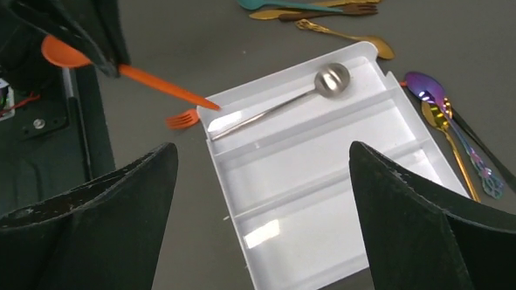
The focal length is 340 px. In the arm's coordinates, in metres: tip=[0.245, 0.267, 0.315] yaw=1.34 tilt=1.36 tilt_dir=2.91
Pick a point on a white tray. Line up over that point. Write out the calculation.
White tray: at (282, 169)
Where the gripper would land: (267, 237)
Gap right in the picture ≈ 0.019 m
Gap up in the picture ≈ 0.086 m
Picture right, in the arm's axes = (cos(yaw), sin(yaw)) = (cos(1.34), sin(1.34)) = (0.229, 0.973)
Picture up, in the arm's axes = (-sin(yaw), cos(yaw)) = (-0.973, 0.229)
Move = gap right * picture right + gap up * picture up = 0.019 * (0.229, 0.973) + 0.086 * (-0.973, 0.229) = (-0.079, 0.038) m
New position = tip + move = (0.245, 0.267) + (-0.079, 0.038) = (0.166, 0.305) m
Length of the move = sqrt((-0.079)^2 + 0.038^2) = 0.088 m
Lined up before the move (within 0.02 m)? 0.088 >= 0.02, so no
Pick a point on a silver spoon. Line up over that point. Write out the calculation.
Silver spoon: at (333, 79)
Where the gripper would land: (267, 237)
Gap right in the picture ≈ 0.091 m
Gap up in the picture ≈ 0.205 m
Picture right, in the arm's axes = (cos(yaw), sin(yaw)) = (cos(1.34), sin(1.34)) = (0.229, 0.973)
Picture up, in the arm's axes = (-sin(yaw), cos(yaw)) = (-0.973, 0.229)
Move = gap right * picture right + gap up * picture up = 0.091 * (0.229, 0.973) + 0.205 * (-0.973, 0.229) = (-0.179, 0.135) m
New position = tip + move = (0.245, 0.267) + (-0.179, 0.135) = (0.066, 0.402) m
Length of the move = sqrt((-0.179)^2 + 0.135^2) = 0.224 m
Lined up before the move (within 0.02 m)? 0.224 >= 0.02, so no
